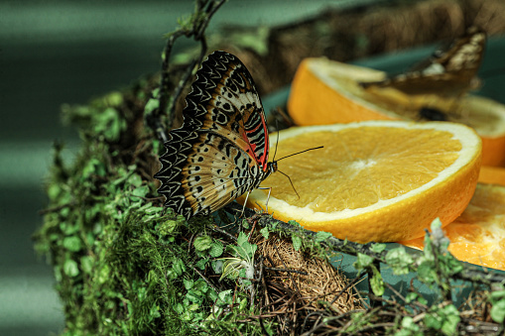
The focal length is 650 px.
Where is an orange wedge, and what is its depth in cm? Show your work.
Pixel: (372, 178)
Opposite edges: (239, 198), (479, 167)
Size in the image = √((479 − 239)² + (198 − 167)²) = 242 px
Actual size ≈ 7.4 cm
Depth = focal length × actual size ÷ size in the image = 650 × 7.4 ÷ 242 = 19.9 cm
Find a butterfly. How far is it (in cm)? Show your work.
Pixel: (215, 142)
Opposite edges: (193, 215), (239, 60)
Size in the image = √((239 − 193)² + (215 − 60)²) = 162 px
Actual size ≈ 4.7 cm
Depth = focal length × actual size ÷ size in the image = 650 × 4.7 ÷ 162 = 18.9 cm
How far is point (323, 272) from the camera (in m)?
0.184
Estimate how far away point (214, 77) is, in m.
0.186
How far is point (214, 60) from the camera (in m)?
0.184
